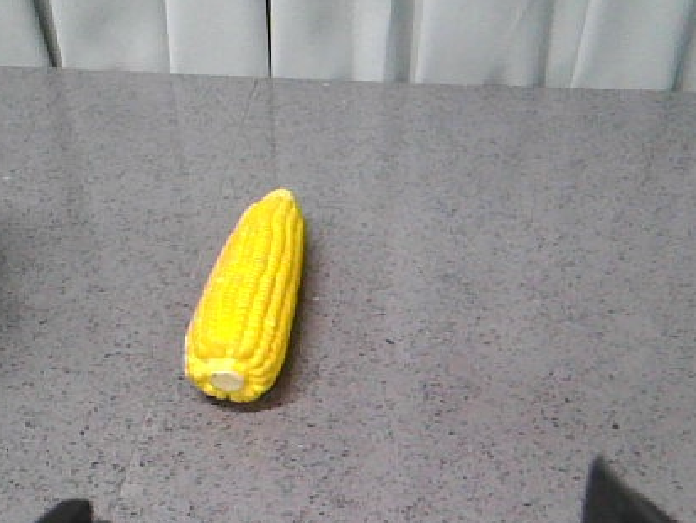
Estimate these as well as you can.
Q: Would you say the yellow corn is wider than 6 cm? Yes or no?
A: No.
